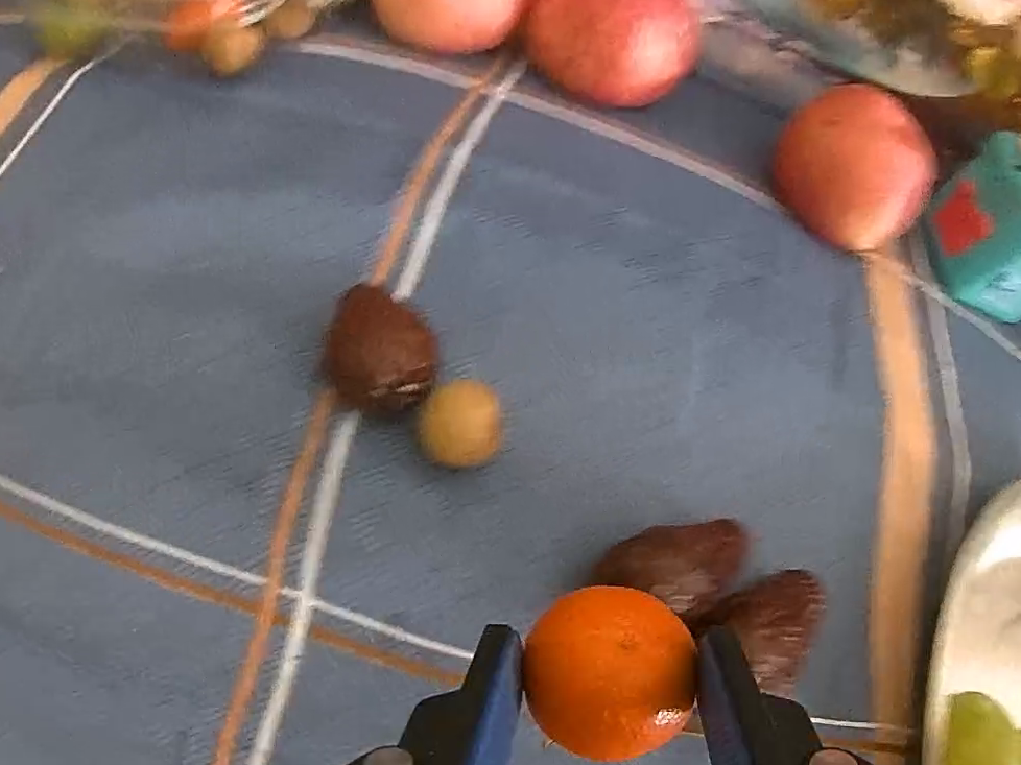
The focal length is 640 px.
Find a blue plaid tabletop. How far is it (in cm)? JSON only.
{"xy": [68, 260], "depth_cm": 15.7}
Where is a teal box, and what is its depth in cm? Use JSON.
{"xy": [1008, 252], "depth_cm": 27.2}
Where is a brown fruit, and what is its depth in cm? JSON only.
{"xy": [378, 362], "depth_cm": 16.4}
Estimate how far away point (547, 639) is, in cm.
12.0
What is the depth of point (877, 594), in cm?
22.3
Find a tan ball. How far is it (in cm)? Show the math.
Location: (460, 424)
Edges: (458, 378), (458, 470)
Apparent size = 470 - 378 = 92 px
Physical size: about 2.5 cm
Distance from the camera = focal length * physical size / apparent size = 640 * 2.5 / 92 = 17.4 cm
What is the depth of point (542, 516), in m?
0.19
